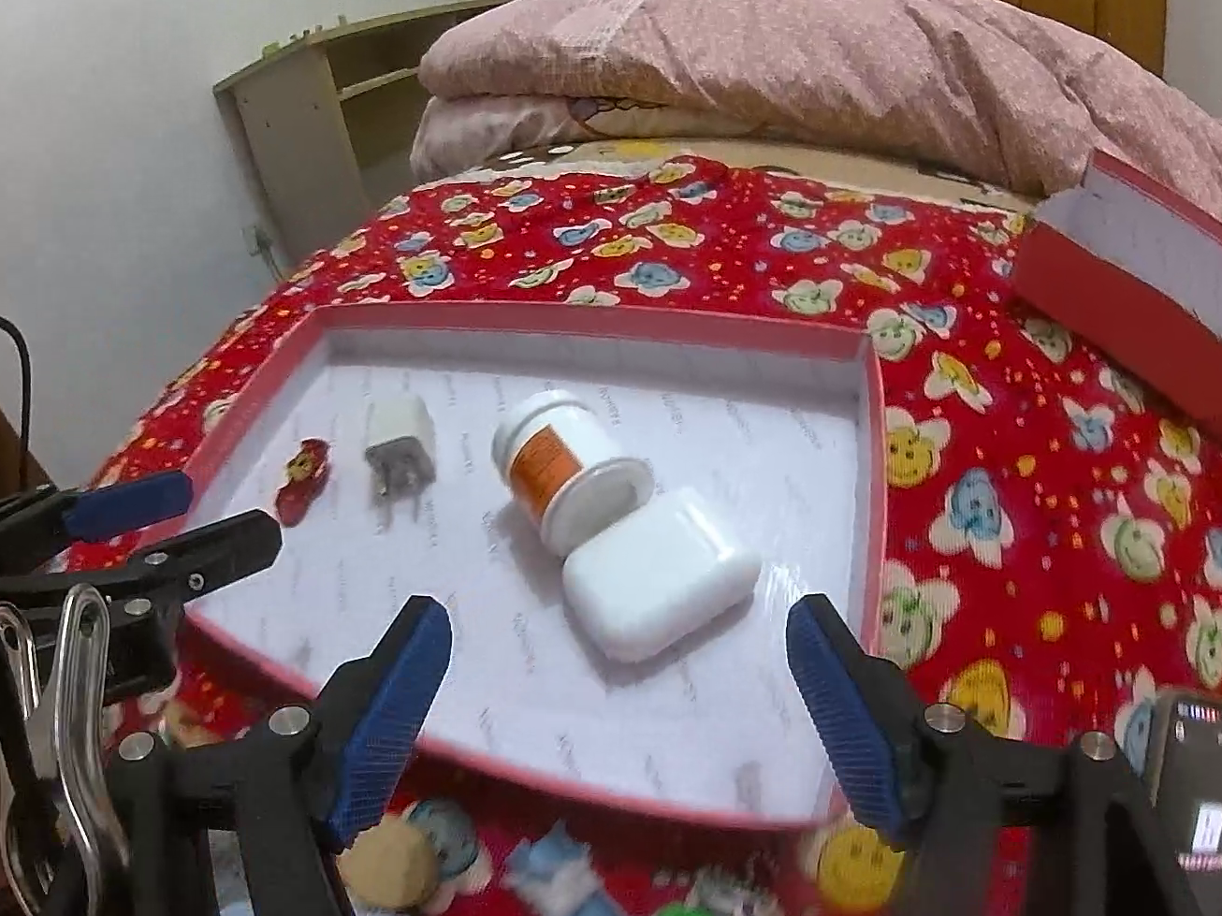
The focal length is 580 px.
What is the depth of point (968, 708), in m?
0.139
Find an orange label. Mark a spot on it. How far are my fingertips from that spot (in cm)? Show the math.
Where the fingertips would meet: at (626, 612), depth ≈ 12.9 cm
Orange label: at (545, 463), depth ≈ 17.4 cm
Forward = object depth − fingertip depth = 17.4 − 12.9 = 4.5 cm
Right of the fingertips ≈ -2.4 cm
Down from the fingertips ≈ -3.3 cm
Total distance = √(forward² + right² + down²) = √(4.5² + (-2.4)² + (-3.3)²) = 6.1 cm
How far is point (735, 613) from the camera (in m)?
0.175
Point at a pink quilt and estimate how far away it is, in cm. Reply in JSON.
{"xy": [996, 92], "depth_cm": 41.7}
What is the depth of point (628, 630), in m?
0.159
